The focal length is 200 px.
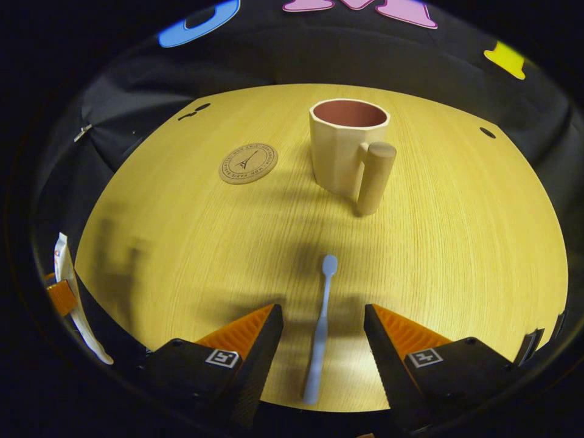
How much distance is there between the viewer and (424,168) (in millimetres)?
227

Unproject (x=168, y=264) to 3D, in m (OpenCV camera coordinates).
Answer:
(-0.159, 0.062, 0.206)

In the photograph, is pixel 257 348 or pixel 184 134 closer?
pixel 257 348

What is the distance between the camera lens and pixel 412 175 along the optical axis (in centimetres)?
22.4

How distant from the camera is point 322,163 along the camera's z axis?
19.4 centimetres

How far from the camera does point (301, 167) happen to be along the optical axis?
254 millimetres

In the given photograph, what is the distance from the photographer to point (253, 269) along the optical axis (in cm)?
18.8

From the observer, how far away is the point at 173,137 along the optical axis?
39.9cm

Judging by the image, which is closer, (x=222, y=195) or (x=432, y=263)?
(x=432, y=263)

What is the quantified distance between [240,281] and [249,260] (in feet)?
0.085

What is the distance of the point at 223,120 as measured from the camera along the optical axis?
383mm

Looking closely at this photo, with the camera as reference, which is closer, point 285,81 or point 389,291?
point 389,291

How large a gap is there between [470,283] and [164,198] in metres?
0.441

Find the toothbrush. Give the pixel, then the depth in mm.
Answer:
[320, 331], 143 mm

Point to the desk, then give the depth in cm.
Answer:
[461, 243], 16.2 cm

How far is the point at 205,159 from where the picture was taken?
1.009 feet

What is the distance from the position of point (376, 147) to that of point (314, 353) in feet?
0.643

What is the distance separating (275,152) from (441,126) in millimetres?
361

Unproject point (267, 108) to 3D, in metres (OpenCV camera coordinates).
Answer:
(-0.066, -0.283, 0.380)
